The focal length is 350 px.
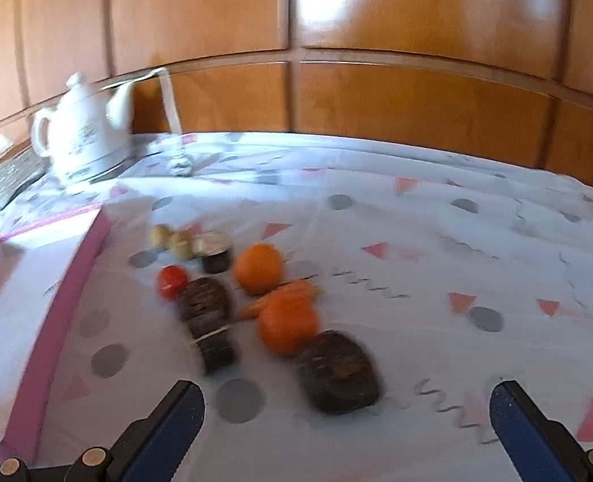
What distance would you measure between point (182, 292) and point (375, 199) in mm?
229

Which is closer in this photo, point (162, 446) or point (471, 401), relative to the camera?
point (162, 446)

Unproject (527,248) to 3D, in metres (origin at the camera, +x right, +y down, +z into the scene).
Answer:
(0.218, 0.002, 0.280)

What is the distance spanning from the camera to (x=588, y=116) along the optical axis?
0.35 meters

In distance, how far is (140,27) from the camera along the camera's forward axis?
0.50 m

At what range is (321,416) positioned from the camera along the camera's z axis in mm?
175

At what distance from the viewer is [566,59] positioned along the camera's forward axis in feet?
1.07

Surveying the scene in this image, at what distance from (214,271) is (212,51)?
1.285 ft

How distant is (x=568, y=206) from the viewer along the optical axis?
0.37 metres

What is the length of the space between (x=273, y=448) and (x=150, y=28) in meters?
0.64

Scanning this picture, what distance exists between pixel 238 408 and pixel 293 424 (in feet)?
0.11

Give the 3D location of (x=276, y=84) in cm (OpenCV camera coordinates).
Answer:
(-3.6, -23.9, 49.6)

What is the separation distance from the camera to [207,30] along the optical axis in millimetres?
474

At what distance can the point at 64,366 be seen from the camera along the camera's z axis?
20.4 centimetres

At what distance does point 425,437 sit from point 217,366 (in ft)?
0.42

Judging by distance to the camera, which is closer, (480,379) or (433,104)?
(480,379)

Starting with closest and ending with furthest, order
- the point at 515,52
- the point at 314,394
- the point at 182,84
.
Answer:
the point at 314,394 < the point at 515,52 < the point at 182,84

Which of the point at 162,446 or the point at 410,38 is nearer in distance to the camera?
the point at 162,446

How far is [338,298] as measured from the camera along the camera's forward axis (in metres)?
0.26

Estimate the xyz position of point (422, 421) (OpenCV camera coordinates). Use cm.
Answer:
(6.8, 10.0, 16.7)

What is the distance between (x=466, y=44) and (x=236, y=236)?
1.258ft

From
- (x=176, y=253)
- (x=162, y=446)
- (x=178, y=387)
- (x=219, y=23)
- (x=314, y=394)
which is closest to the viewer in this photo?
(x=162, y=446)

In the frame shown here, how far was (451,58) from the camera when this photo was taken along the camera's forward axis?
0.40m
